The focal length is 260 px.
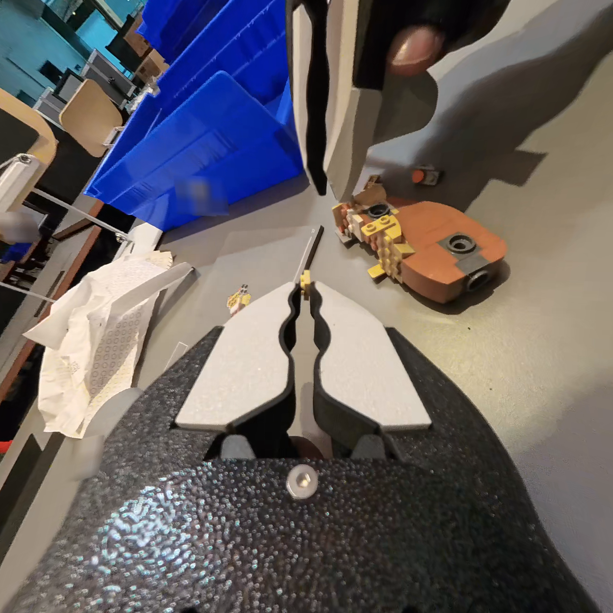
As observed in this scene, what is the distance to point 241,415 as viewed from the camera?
6.5cm

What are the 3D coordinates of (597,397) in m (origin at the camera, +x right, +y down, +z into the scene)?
(0.107, 0.033, 0.094)

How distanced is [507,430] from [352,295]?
0.101m

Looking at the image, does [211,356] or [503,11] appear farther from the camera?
[503,11]

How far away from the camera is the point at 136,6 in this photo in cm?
478.2

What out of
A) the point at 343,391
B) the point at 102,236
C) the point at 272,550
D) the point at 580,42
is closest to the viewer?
the point at 272,550

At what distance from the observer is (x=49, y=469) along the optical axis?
30.1 centimetres

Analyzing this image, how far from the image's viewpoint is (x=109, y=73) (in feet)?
6.836

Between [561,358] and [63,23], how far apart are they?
8559mm

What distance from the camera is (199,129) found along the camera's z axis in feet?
0.730

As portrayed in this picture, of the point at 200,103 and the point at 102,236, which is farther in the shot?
the point at 102,236

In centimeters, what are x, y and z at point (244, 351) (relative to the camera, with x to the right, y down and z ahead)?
(-2.0, 1.5, 8.4)

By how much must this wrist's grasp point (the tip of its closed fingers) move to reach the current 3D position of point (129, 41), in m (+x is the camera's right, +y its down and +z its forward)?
(-1.303, -1.945, 1.751)

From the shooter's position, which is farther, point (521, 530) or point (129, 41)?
point (129, 41)

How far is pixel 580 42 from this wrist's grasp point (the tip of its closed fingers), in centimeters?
22.1

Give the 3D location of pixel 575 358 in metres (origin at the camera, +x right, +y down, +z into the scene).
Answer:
(0.106, 0.020, 0.102)

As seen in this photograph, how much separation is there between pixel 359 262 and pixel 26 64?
801.9cm

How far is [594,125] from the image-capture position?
0.132 meters

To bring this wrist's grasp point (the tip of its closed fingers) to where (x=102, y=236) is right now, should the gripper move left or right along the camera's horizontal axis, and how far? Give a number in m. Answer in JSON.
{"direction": "left", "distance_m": 1.239}

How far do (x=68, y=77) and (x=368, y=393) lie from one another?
2876 mm

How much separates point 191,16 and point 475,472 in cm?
70.1

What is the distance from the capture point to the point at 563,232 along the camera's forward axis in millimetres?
121

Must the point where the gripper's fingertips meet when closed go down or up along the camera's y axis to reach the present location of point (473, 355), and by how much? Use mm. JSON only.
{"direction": "down", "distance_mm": 33}

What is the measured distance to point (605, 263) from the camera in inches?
4.25

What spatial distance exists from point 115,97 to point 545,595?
3.236 meters

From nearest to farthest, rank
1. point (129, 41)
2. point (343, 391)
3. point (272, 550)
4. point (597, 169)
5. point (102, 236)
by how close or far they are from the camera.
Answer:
point (272, 550) < point (343, 391) < point (597, 169) < point (102, 236) < point (129, 41)

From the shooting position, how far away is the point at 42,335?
28.5 cm
